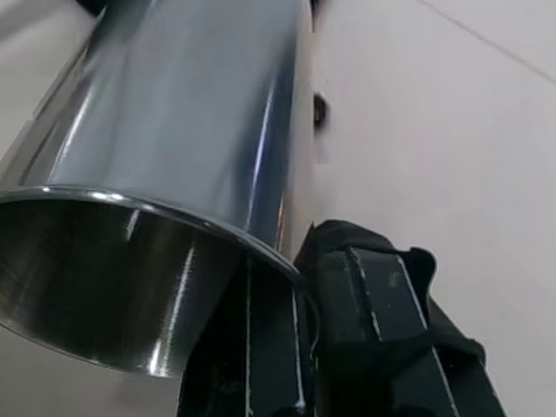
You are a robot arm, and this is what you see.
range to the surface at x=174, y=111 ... 7.7 cm
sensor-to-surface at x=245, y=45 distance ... 9.6 cm
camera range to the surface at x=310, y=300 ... 7.0 cm
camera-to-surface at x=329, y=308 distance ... 6.8 cm
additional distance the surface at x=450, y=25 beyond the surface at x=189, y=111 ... 22.3 cm
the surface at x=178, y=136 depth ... 7.3 cm
